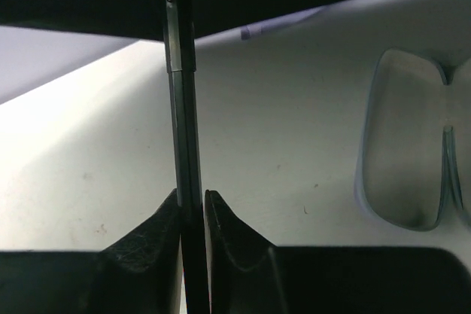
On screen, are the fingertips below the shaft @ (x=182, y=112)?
yes
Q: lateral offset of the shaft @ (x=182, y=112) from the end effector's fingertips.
left 3 millimetres
